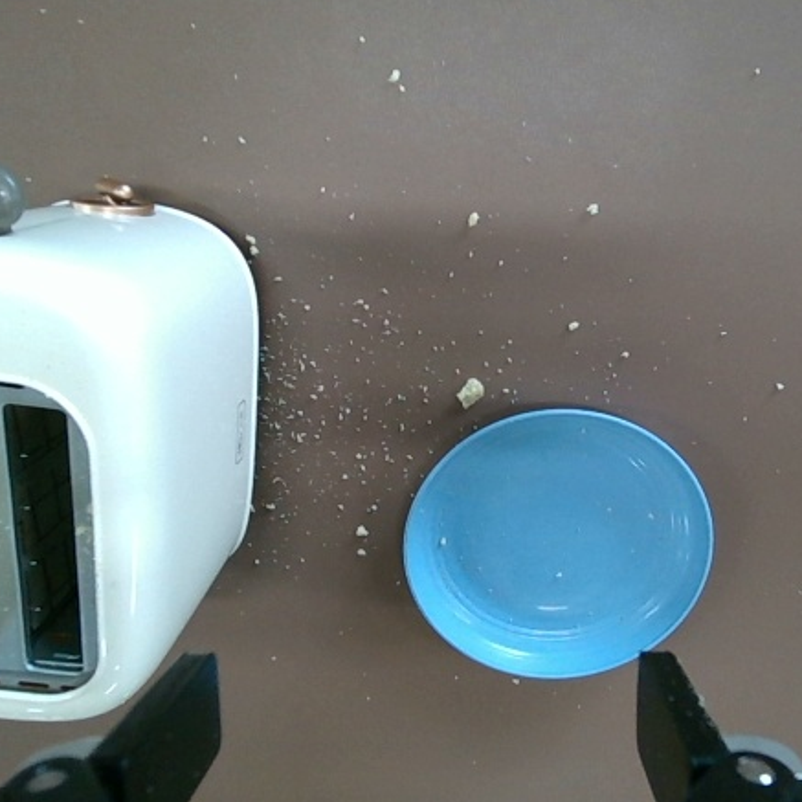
[request] If the robot kept only the left half of the image, would the toaster still be visible?
[reply] yes
[request] After mirroring the image left-to-right, on which side of the gripper, right or left, would the toaster sit?
[reply] right
